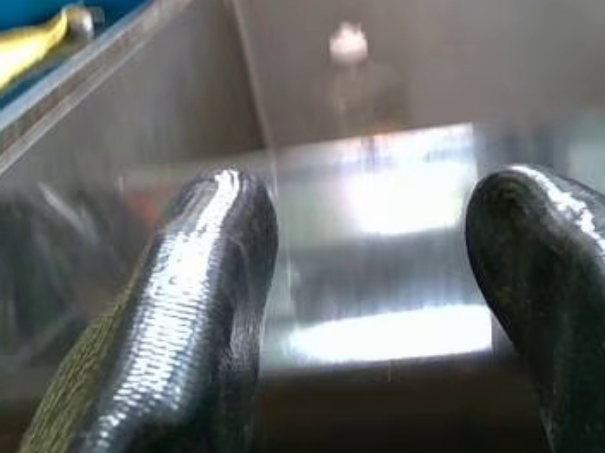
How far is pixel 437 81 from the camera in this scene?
23.05 inches

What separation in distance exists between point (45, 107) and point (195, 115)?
6.57 inches

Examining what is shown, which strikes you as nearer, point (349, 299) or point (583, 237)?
point (583, 237)

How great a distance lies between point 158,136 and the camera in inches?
15.83

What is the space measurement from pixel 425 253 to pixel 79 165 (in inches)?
8.80

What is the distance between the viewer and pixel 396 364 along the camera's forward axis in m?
0.11

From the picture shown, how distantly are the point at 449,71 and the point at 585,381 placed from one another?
543 millimetres

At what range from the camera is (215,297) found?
6.8cm

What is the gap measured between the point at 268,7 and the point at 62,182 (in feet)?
1.06

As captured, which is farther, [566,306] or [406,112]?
[406,112]

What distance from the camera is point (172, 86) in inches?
16.96

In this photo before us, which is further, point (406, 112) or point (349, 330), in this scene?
point (406, 112)

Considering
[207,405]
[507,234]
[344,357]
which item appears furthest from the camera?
[344,357]

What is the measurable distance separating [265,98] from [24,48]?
0.27 m

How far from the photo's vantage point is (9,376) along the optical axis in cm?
13.5

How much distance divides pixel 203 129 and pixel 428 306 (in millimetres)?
374

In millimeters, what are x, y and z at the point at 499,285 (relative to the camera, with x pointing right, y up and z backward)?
(26, -8, -91)

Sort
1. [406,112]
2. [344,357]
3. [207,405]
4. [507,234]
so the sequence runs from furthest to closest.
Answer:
[406,112], [344,357], [507,234], [207,405]

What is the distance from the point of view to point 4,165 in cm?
26.7

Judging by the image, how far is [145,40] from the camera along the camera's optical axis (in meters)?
0.40

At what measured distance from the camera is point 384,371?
0.374 feet

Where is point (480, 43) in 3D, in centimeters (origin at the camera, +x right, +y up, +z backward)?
(15.0, 15.4, -56.4)

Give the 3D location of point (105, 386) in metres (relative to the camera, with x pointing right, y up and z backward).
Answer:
(-0.016, -0.013, -0.059)
